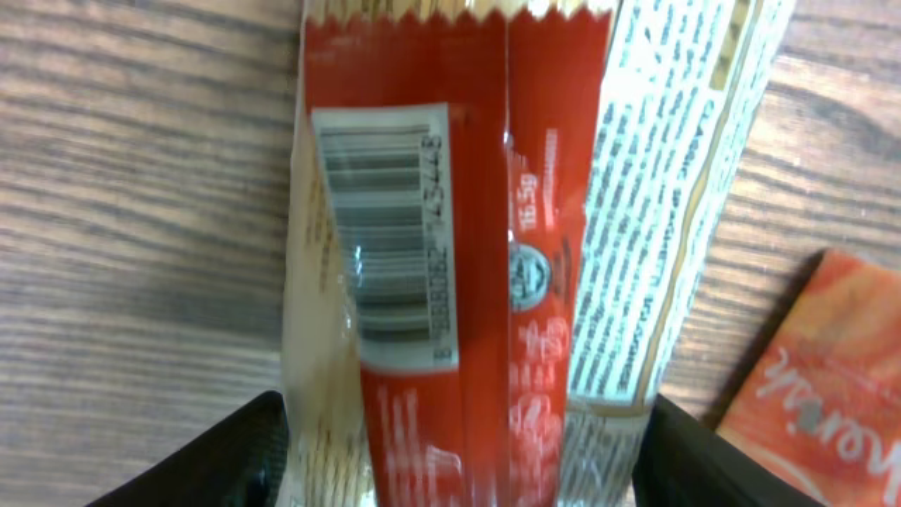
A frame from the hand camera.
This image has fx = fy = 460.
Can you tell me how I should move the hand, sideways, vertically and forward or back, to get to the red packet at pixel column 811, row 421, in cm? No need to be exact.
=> Right 8 centimetres; down 0 centimetres; forward 0 centimetres.
